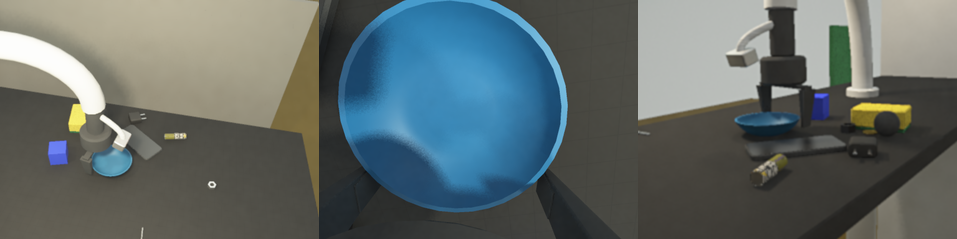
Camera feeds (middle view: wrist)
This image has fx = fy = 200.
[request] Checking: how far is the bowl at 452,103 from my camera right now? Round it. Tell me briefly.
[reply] The estimated depth of the bowl at 452,103 from the camera is 5 inches.
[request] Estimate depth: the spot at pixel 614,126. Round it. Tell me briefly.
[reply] The z-distance from the camera to the spot at pixel 614,126 is 5 inches.
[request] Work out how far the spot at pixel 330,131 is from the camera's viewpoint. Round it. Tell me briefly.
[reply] Seen from the camera, the spot at pixel 330,131 lies at a depth of 5 inches.
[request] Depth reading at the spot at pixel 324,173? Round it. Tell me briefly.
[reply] The camera is separated from the spot at pixel 324,173 by 6 inches.
